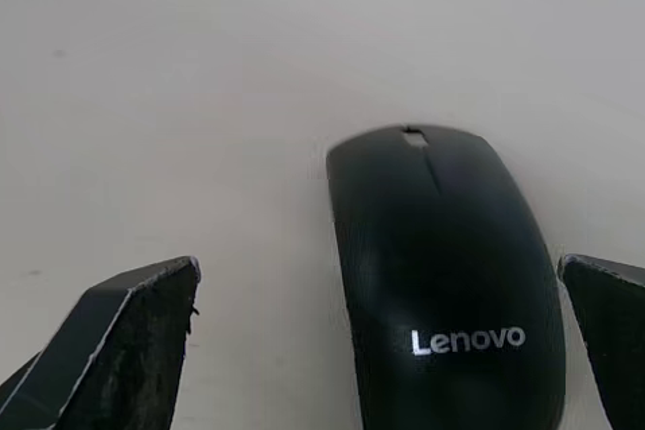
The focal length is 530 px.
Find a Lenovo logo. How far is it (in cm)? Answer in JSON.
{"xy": [458, 341], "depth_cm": 11.7}
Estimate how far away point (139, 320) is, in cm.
7.1
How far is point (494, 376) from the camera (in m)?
0.115
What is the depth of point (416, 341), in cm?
11.8
